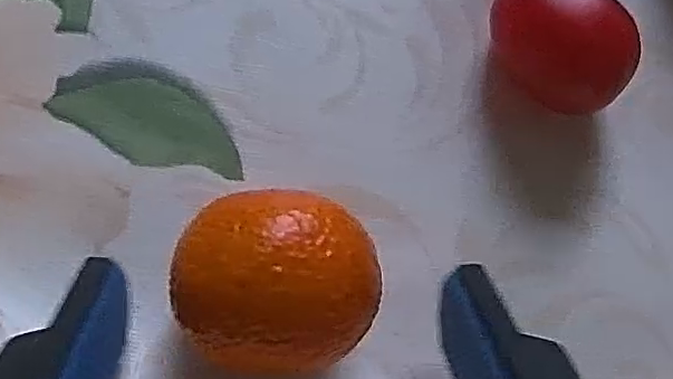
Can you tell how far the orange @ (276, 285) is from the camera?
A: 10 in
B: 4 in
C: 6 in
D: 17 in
B
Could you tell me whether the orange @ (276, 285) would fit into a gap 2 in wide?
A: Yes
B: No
A
